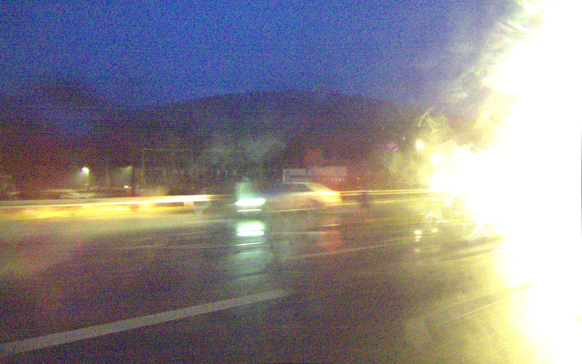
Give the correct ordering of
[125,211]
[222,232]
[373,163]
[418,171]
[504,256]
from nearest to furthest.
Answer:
[504,256]
[222,232]
[373,163]
[125,211]
[418,171]

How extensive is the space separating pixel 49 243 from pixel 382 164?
31.5 ft

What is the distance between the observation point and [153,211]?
46.4ft

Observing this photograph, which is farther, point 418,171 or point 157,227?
point 418,171

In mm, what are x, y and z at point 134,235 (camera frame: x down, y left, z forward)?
(1331, 4315, 8110)

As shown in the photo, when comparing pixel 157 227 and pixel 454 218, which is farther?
pixel 454 218

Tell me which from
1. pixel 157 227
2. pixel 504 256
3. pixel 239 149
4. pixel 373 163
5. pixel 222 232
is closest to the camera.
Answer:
pixel 504 256

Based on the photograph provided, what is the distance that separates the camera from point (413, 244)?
7.34 m

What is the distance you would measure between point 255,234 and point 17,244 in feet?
18.1

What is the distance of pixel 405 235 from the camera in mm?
8241

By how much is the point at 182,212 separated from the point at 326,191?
23.9ft

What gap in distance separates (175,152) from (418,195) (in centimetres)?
2342

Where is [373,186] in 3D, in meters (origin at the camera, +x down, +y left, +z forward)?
(0.07, -2.78, 10.37)

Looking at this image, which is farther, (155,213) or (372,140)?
(155,213)

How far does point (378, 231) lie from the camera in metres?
9.01

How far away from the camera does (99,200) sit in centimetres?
1301

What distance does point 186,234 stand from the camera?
819 centimetres

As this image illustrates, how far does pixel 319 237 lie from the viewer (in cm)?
790

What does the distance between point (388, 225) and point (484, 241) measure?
3.03 meters

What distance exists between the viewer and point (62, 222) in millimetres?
10217

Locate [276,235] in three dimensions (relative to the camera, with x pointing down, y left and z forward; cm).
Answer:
(135, 46, 816)

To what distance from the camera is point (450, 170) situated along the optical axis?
3460 cm

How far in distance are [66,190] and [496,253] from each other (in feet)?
60.6
